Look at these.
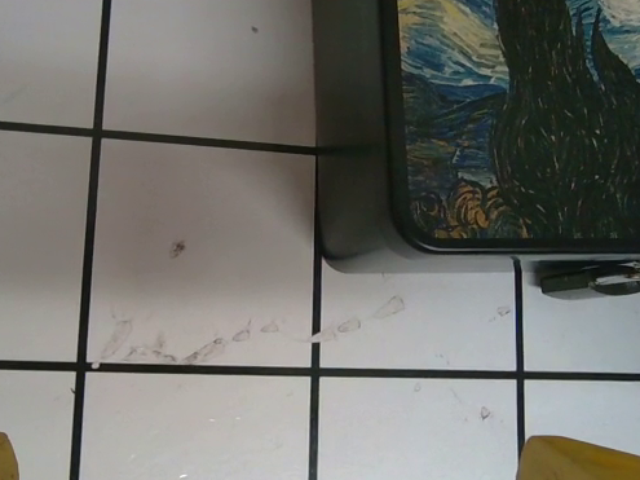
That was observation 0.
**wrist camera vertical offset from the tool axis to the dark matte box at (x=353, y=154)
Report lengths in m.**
Up by 0.030 meters

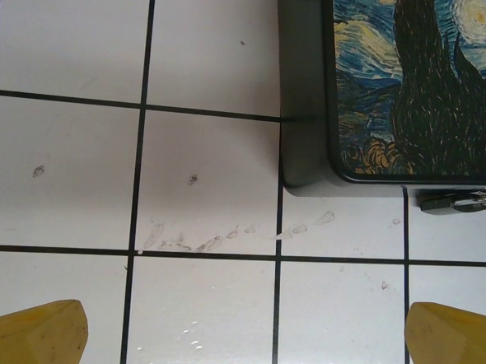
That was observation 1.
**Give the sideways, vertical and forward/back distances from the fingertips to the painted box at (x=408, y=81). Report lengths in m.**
Right by 0.081 meters, then up by 0.053 meters, then forward by 0.102 meters

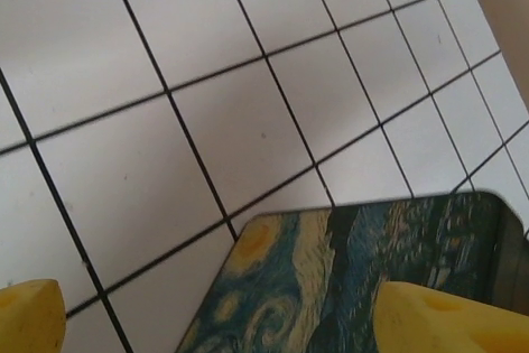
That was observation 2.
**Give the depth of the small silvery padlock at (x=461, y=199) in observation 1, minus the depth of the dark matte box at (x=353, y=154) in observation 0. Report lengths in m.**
0.028 meters

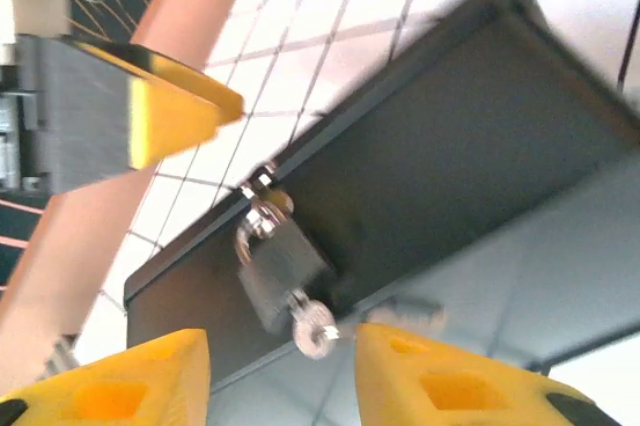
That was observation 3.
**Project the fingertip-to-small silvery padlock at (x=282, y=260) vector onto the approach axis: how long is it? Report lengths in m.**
About 0.065 meters

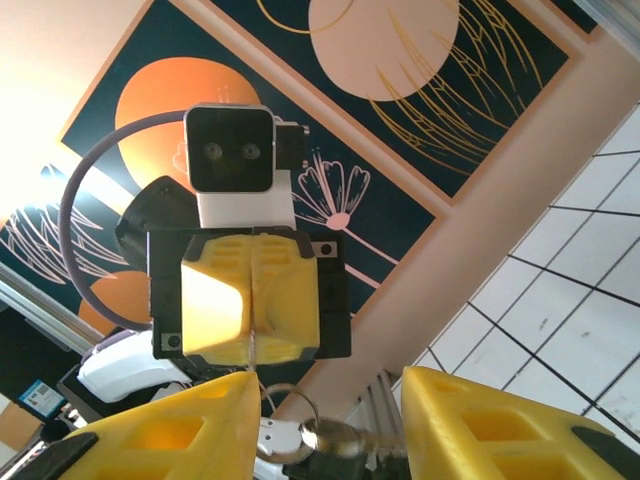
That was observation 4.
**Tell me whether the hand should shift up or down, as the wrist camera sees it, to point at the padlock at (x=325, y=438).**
Down

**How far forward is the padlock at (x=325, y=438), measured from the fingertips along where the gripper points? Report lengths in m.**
About 0.217 meters

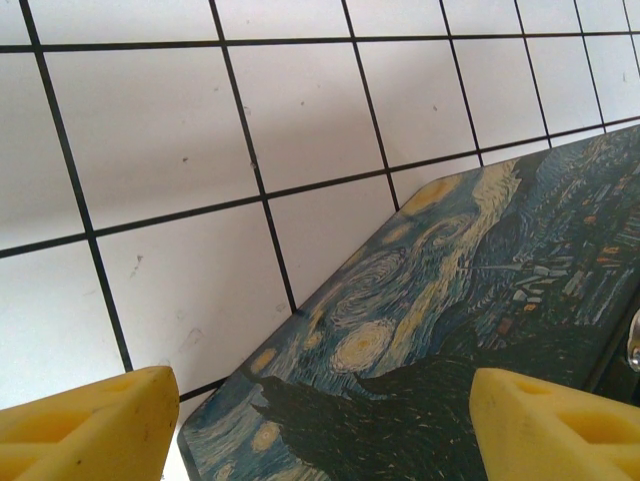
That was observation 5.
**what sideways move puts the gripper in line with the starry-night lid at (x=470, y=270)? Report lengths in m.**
Right by 0.062 meters

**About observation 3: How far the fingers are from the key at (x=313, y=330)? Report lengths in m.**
About 0.055 meters

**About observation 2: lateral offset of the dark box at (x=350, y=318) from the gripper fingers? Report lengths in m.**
Right by 0.060 meters

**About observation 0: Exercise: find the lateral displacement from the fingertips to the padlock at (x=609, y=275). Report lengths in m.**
Right by 0.139 meters

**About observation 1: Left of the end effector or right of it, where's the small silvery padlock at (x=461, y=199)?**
Right

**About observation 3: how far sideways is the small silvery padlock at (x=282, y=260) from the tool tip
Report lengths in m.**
Right by 0.002 meters

